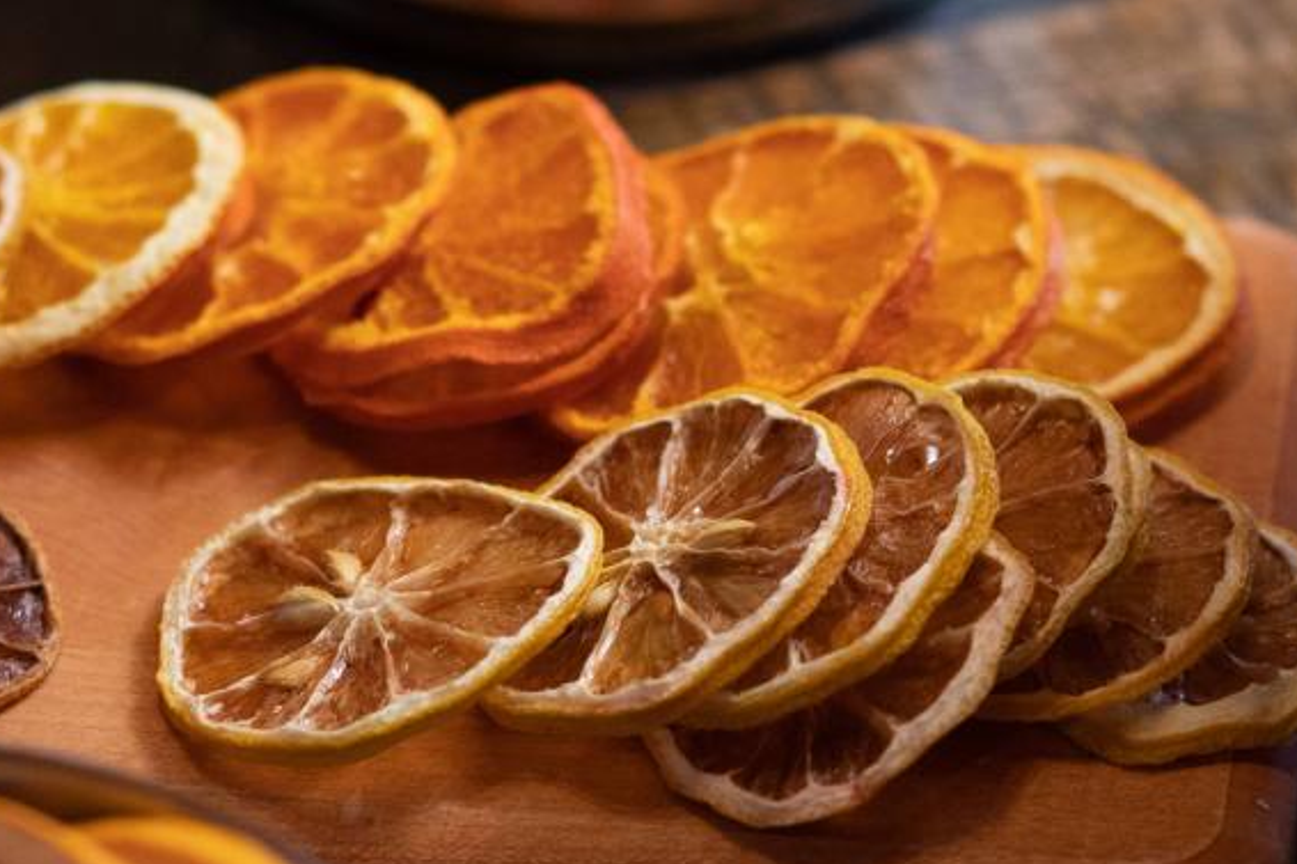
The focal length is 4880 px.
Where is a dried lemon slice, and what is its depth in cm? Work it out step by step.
Location: (367, 608)
Opposite edges: (156, 679), (601, 539)
Size in pixels = √((601 - 156)² + (679 - 539)²) = 467 px
Physical size ≈ 5.8 cm
Depth = focal length × physical size / size in pixels = 4880 × 5.8 / 467 = 60.6 cm
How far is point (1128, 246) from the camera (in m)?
0.678
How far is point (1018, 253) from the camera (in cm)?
66.3
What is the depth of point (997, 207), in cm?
67.0
